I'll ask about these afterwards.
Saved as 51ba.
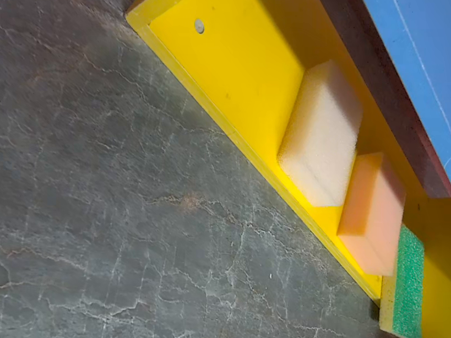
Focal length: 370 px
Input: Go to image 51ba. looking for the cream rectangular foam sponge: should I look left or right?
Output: right
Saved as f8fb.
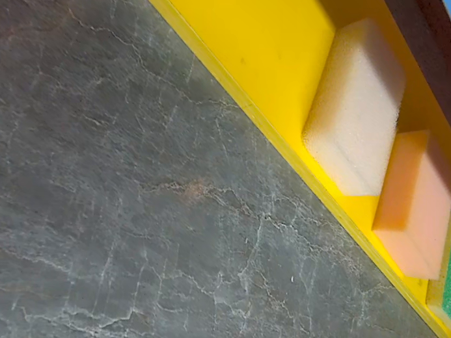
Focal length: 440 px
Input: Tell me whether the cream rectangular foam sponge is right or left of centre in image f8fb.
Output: right
